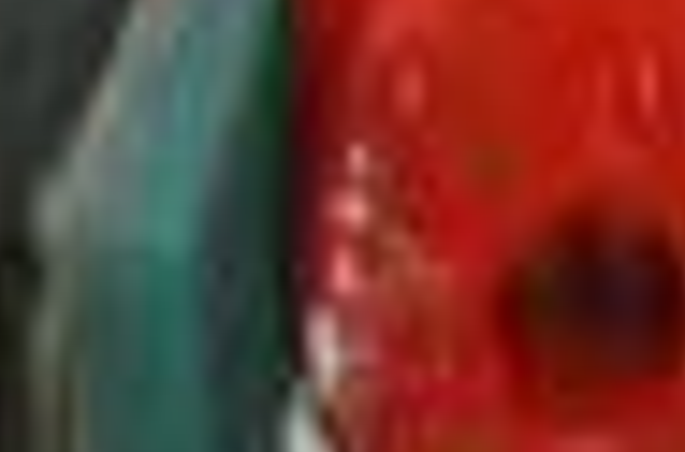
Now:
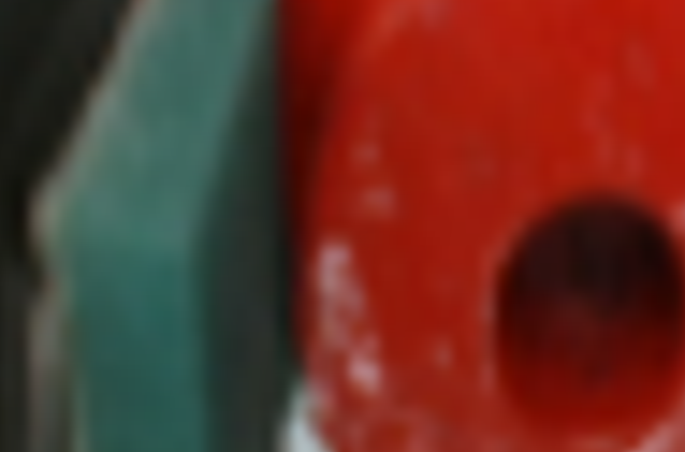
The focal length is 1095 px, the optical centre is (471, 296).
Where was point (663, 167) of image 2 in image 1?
moved
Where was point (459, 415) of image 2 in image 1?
moved
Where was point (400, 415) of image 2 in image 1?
moved
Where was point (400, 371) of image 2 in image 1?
moved
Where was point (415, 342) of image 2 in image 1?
moved
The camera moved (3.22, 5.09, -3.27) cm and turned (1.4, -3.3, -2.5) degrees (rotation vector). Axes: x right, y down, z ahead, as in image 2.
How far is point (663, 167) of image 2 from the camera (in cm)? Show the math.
Match in image 1: it moved, so can't triangulate
Depth ≈ 9.0 cm
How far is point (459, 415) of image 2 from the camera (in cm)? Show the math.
Match in image 1: it moved, so can't triangulate
Depth ≈ 9.5 cm
